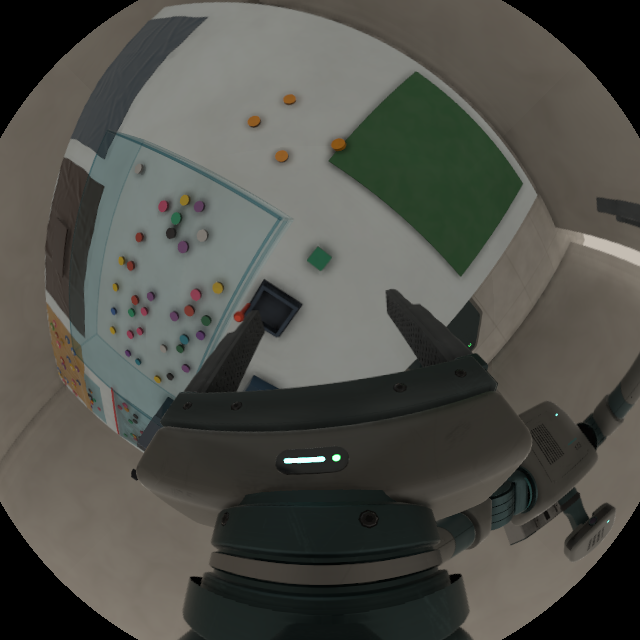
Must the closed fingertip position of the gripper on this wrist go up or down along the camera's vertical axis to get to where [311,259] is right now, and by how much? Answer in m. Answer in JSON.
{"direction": "up", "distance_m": 0.109}

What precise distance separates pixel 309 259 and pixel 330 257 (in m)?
0.041

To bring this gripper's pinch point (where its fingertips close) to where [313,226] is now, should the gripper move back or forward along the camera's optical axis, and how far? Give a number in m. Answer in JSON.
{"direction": "forward", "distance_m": 0.197}

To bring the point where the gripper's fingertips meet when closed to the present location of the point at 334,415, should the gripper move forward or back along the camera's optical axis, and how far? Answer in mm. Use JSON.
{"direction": "back", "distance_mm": 144}

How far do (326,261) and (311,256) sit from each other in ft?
0.100

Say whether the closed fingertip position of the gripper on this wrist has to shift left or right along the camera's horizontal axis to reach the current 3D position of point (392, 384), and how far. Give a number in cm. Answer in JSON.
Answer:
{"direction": "right", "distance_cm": 2.2}

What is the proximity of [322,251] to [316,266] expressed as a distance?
0.032 meters

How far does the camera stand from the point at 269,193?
1.235 ft

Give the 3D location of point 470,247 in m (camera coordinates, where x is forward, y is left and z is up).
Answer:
(0.402, -0.340, 0.164)

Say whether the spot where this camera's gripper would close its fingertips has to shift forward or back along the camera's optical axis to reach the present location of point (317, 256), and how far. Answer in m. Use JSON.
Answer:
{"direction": "forward", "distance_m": 0.207}

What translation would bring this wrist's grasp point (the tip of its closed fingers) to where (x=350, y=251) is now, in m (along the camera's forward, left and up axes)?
(0.218, -0.058, 0.129)

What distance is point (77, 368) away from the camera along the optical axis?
0.583 m

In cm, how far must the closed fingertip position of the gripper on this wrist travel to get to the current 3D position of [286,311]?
27.9

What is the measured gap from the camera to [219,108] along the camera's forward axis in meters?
0.283

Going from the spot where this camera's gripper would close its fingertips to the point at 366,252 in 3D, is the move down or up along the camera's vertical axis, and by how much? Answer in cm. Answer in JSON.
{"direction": "up", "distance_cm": 12.8}

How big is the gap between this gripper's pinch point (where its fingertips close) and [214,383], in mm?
123

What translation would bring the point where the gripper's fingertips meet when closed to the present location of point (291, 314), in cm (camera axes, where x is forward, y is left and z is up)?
(25.2, 6.2, 0.3)

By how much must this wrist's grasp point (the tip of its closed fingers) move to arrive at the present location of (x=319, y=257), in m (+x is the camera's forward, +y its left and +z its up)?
(0.208, 0.004, 0.112)

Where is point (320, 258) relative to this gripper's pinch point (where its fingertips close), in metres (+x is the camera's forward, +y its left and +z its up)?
(0.209, 0.002, 0.110)

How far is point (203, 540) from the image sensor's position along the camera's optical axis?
1037 mm
